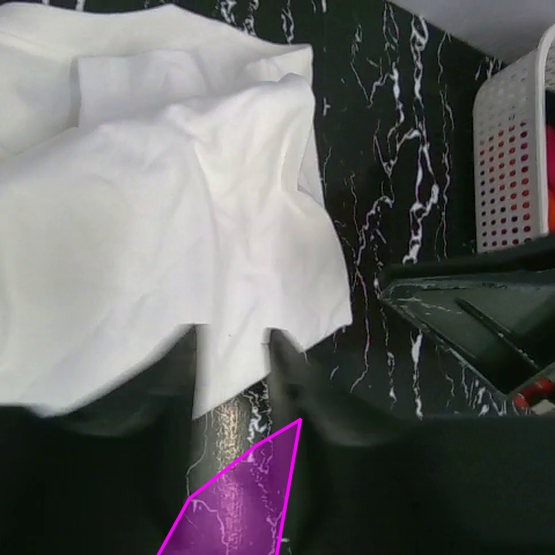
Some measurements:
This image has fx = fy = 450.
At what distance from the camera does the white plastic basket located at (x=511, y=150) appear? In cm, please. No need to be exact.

roughly 45 centimetres

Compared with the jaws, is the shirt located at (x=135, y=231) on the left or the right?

left

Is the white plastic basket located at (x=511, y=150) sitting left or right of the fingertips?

right

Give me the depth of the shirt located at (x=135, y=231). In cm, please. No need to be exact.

roughly 23 centimetres

